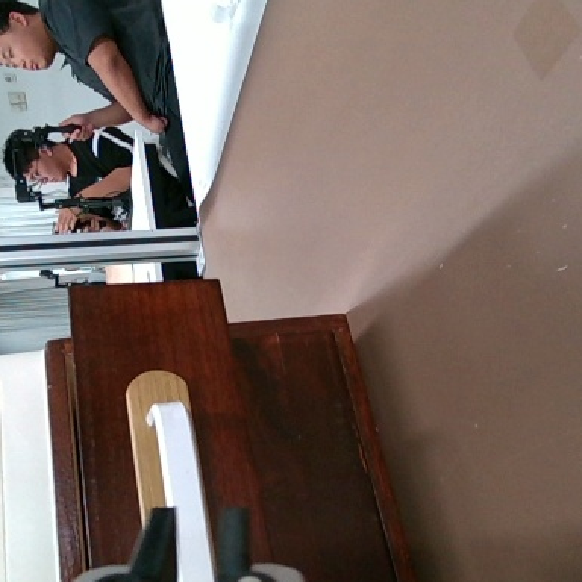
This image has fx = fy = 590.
(1) aligned with the white handle at (175, 459) within 0.04 m?
(A) Yes (B) No
Solution: A
(2) How far in front of the end effector tip, along its axis, is the white handle at (175, 459)?
(A) 0.074 m (B) 0.146 m
Solution: A
